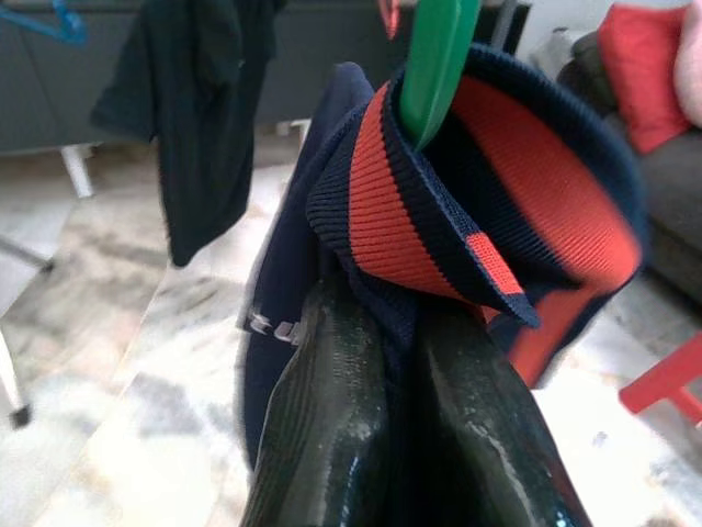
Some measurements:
| 3D distance between point column 618, row 232 and point column 119, row 271 | 1246 mm |
| range point column 143, row 391 to point column 97, row 289 | 339 mm |
| camera range to point column 97, row 289 | 1080 mm |
| point column 618, row 232 z distance from camera | 71 mm |
| farther of point column 414, row 265 and point column 119, row 271 | point column 119, row 271 |
| point column 143, row 391 depth estimate | 893 mm |
| real distance point column 127, row 416 to point column 414, row 265 | 958 mm |
